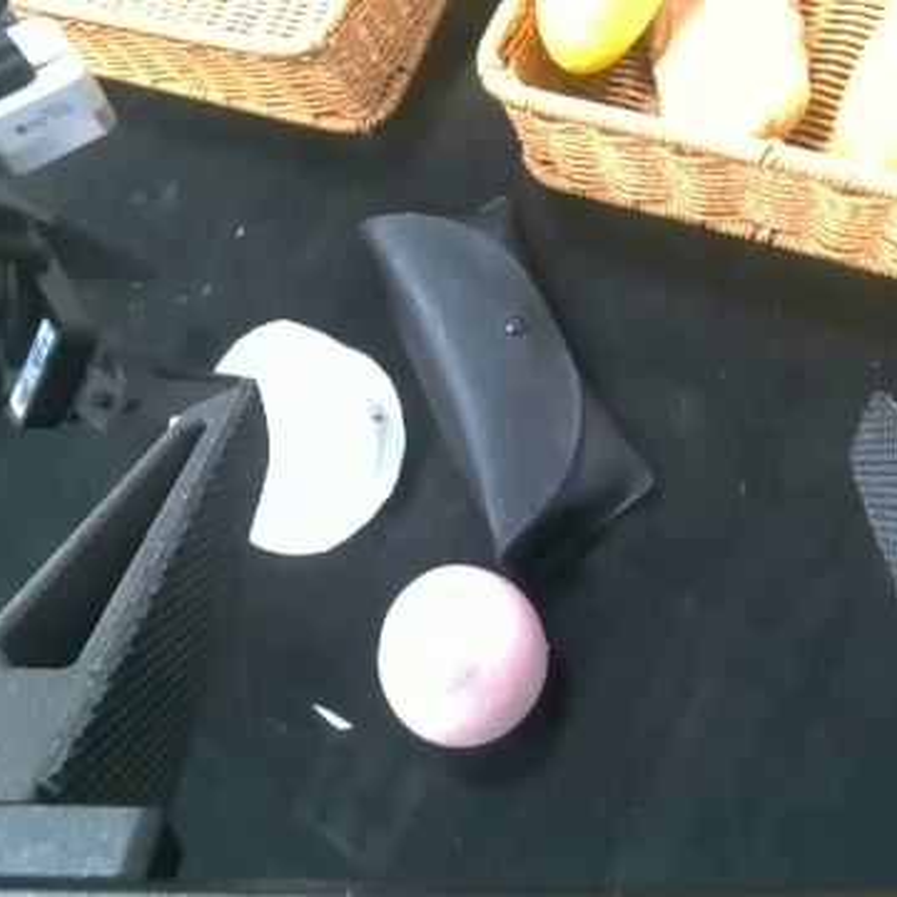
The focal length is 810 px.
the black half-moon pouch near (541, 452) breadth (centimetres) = 6
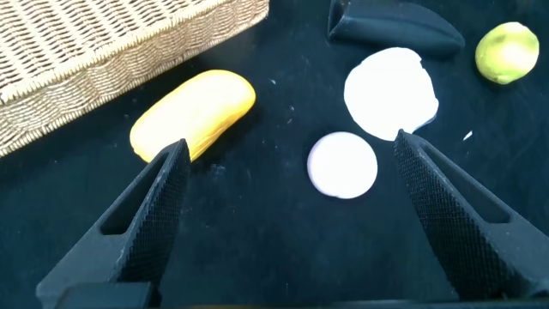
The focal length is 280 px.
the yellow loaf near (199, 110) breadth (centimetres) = 6
